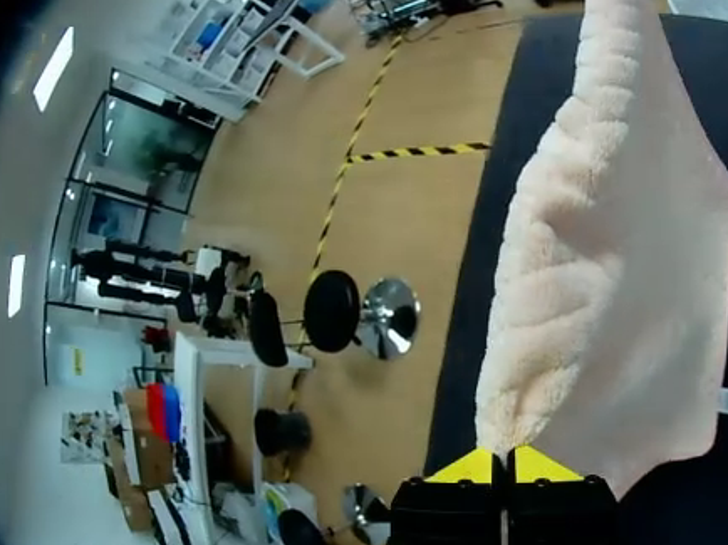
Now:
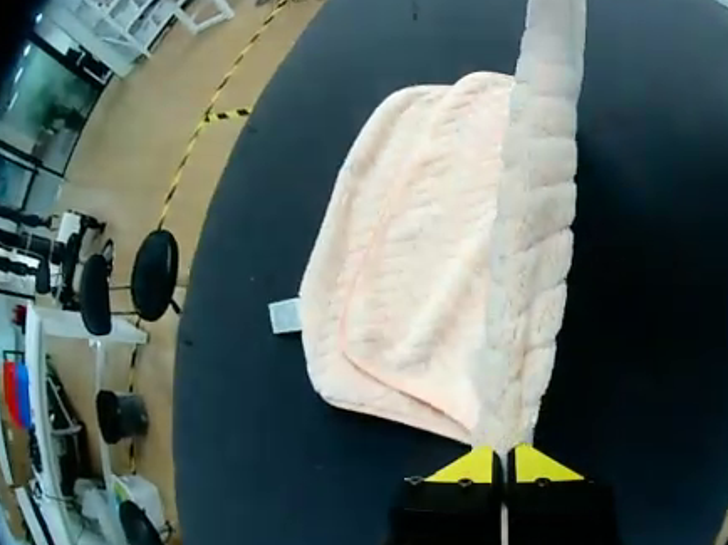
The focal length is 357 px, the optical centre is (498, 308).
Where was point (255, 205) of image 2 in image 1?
hidden
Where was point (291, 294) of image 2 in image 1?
hidden
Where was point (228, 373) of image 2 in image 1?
hidden
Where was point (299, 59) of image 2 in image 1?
[517, 142]
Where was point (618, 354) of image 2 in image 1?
out of view
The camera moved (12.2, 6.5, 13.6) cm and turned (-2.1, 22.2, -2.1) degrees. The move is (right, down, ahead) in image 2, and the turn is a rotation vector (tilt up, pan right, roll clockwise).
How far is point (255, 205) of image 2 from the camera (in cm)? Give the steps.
Match in image 1: hidden, so can't triangulate
Depth ≈ 32.5 cm
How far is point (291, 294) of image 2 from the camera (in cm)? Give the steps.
Match in image 1: hidden, so can't triangulate
Depth ≈ 31.3 cm
